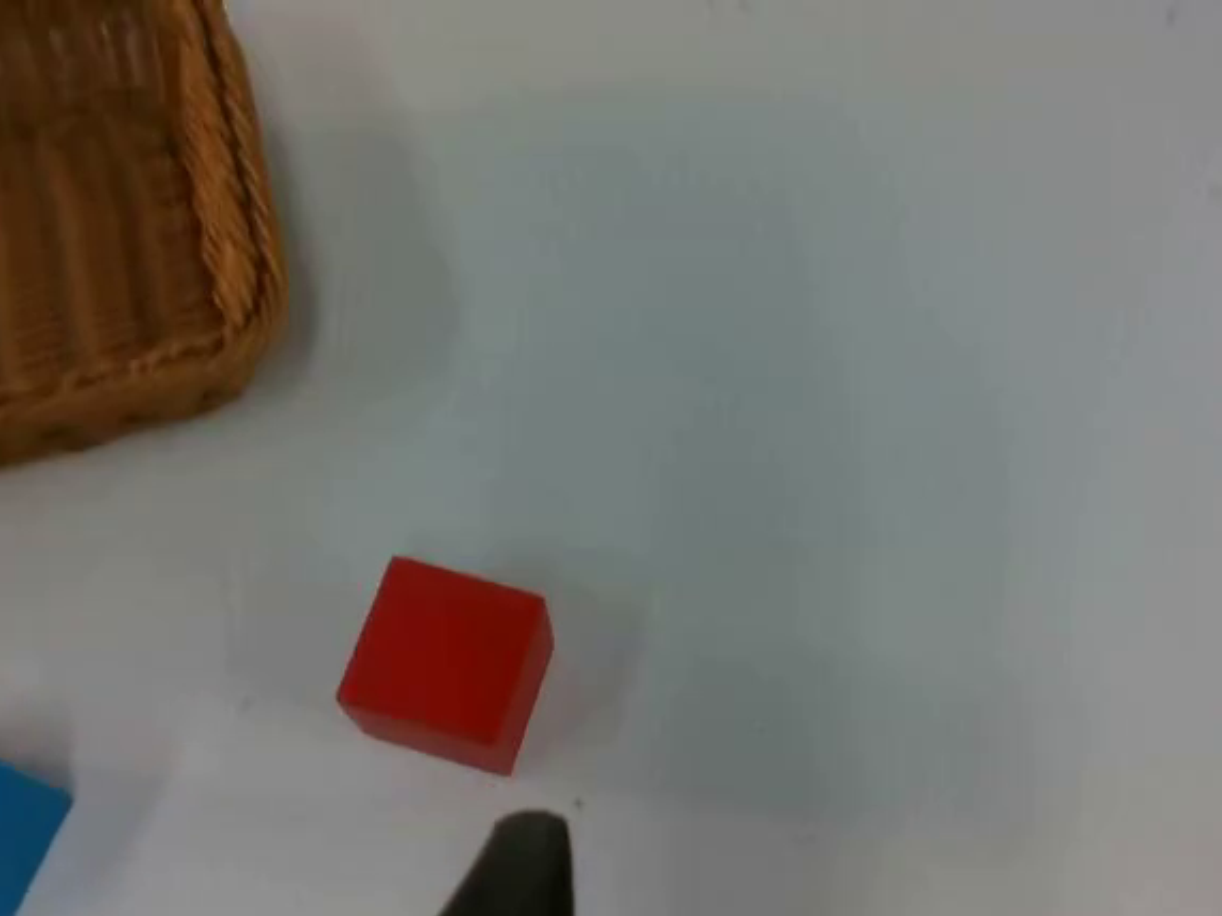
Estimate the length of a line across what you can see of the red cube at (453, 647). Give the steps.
Real span: about 5.7 cm
Endpoints: (419, 749), (477, 577)
Apparent span = sqrt((477 - 419)^2 + (749 - 577)^2) = 182 px
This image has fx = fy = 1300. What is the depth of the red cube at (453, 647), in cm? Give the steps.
Depth = focal length * real span / apparent span = 1300 * 5.7 / 182 = 40.7 cm
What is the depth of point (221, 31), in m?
0.460
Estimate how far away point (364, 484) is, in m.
0.460
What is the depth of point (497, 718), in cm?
37.6
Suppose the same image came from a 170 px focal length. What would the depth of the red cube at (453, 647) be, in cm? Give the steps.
Depth = focal length * real span / apparent span = 170 * 5.7 / 182 = 5.3 cm
